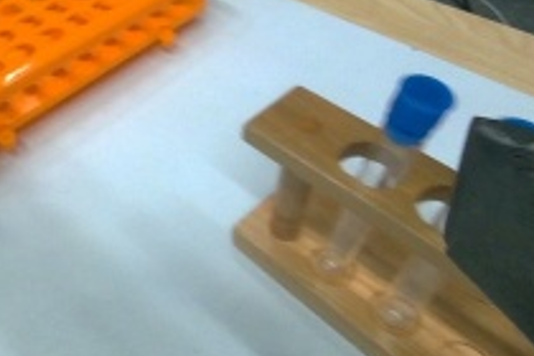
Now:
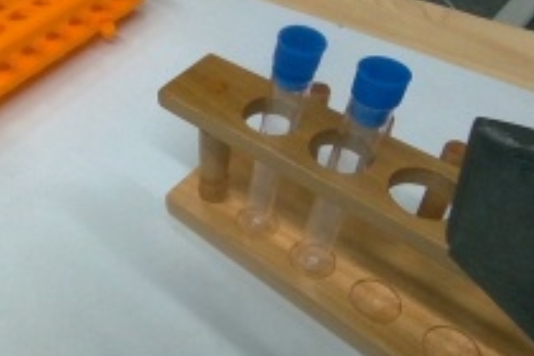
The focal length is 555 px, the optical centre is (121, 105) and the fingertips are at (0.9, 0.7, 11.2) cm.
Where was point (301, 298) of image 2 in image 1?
[378, 353]
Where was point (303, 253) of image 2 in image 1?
[385, 305]
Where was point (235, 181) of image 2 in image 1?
[310, 220]
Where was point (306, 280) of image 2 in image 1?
[384, 334]
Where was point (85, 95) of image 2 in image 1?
[142, 107]
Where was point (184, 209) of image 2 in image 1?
[251, 244]
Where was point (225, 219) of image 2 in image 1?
[296, 260]
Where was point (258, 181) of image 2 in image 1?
[344, 229]
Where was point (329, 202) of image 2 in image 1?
[421, 258]
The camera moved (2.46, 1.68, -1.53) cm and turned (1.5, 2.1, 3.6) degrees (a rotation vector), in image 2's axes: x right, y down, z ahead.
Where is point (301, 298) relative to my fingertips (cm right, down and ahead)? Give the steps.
In image 1: (378, 353)
Lens distortion: small
With the camera's turn undone = (378, 353) rotated by (-1.5, -2.1, -3.6) degrees = (372, 350)
Shift in x = 372 − 301 = 71 px
Pixels from centre = 372 − 121 = 251 px
Depth = (focal length × move right − pixels from centre × move ahead) ÷ shift = (555 × 2.46 − 251 × (-1.53)) ÷ 71 = (1365.3 − (-384.03)) ÷ 71 = 1749.33 ÷ 71 = 24.6 cm
Right of the camera = (x − centre x) × depth ÷ focal length = (301 − 121) × 24.6 ÷ 555 = 8.0 cm
Down from the camera = (y − centre y) × depth ÷ focal length = (298 − 105) × 24.6 ÷ 555 = 8.6 cm
Offset = (right, down, depth) − fingertips = (8.0, 8.6, 24.6) − (0.9, 0.7, 11.2) = (7.1, 7.9, 13.4) cm
If I closed now, would that point be between the fingertips? no
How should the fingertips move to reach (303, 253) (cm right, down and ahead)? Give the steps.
In image 1: (385, 305)
Lens distortion: small
With the camera's turn undone = (385, 305) rotated by (-1.5, -2.1, -3.6) degrees = (375, 302)
Shift in x = 375 − 303 = 72 px
Pixels from centre = 375 − 121 = 254 px
Depth = (focal length × move right − pixels from centre × move ahead) ÷ shift = (555 × 2.46 − 254 × (-1.53)) ÷ 72 = (1365.3 − (-388.62)) ÷ 72 = 1753.92 ÷ 72 = 24.4 cm
Right of the camera = (x − centre x) × depth ÷ focal length = (303 − 121) × 24.4 ÷ 555 = 8.0 cm
Down from the camera = (y − centre y) × depth ÷ focal length = (253 − 105) × 24.4 ÷ 555 = 6.5 cm
Offset = (right, down, depth) − fingertips = (8.0, 6.5, 24.4) − (0.9, 0.7, 11.2) = (7.1, 5.8, 13.2) cm
If I closed now, would that point be between the fingertips? no
